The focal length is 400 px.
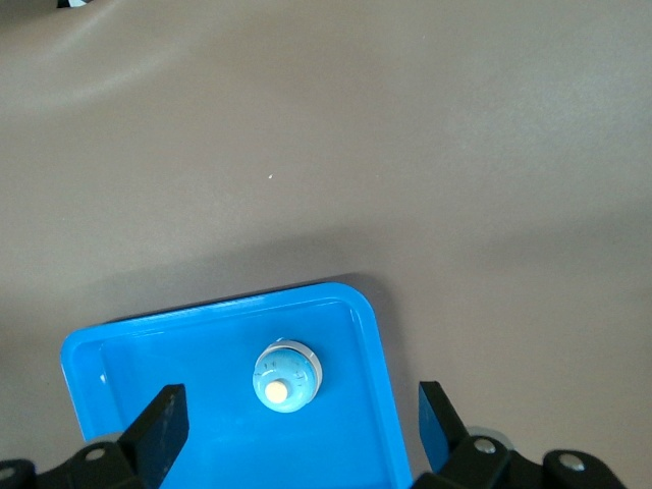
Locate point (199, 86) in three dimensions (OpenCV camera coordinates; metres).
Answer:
(-0.120, -0.148, 0.363)

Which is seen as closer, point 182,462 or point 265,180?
point 265,180

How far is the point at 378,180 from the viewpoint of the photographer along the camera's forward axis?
1.130 feet

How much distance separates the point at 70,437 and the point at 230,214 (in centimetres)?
33.9

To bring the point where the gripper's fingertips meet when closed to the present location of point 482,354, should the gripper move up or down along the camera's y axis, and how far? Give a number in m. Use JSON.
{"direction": "down", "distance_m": 0.036}

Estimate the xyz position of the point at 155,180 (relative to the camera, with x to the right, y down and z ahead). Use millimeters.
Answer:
(-170, -64, 386)

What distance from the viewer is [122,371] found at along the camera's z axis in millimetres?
421

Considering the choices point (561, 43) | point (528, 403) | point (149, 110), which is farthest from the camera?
point (149, 110)

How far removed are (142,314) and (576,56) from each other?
0.457 metres

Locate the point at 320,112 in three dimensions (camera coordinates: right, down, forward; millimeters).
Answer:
(-7, -117, 346)

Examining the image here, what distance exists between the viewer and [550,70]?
30.7 centimetres

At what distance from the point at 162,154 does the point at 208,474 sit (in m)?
0.339

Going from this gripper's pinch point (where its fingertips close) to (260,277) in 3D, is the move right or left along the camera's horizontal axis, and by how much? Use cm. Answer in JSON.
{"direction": "left", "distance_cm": 5.5}

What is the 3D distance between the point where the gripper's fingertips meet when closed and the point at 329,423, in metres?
0.248

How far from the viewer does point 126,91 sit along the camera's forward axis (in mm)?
378

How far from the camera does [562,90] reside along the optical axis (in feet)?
1.008

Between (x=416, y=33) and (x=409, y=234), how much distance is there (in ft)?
0.548

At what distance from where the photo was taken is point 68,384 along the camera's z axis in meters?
0.396

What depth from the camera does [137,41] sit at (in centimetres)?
37.0

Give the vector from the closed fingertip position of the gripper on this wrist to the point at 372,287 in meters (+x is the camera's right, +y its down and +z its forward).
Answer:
(0.051, -0.022, 0.195)

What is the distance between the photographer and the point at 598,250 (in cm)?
31.9

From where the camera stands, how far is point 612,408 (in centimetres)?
33.4

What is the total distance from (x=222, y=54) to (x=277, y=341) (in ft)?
0.892

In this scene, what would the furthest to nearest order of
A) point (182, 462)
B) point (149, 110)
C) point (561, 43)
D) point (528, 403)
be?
point (182, 462) → point (149, 110) → point (528, 403) → point (561, 43)

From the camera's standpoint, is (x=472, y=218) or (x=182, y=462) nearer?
(x=472, y=218)

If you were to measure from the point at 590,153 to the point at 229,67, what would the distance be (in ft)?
1.028

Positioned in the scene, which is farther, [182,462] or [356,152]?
[182,462]
